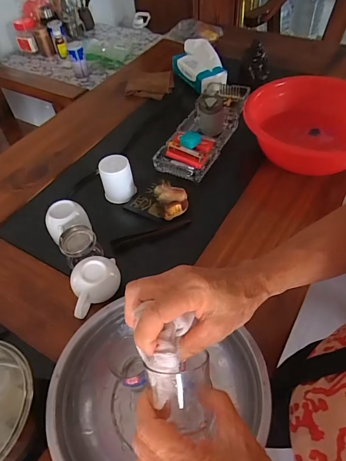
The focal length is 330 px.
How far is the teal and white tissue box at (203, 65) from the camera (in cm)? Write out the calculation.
Edge pixels: (185, 41), (207, 86)
Physical span ≈ 14.7 cm
Span in the image = √((207 − 185)² + (86 − 41)²) = 50 px
Depth = focal length × physical span / span in the image = 330 × 14.7 / 50 = 97.0 cm
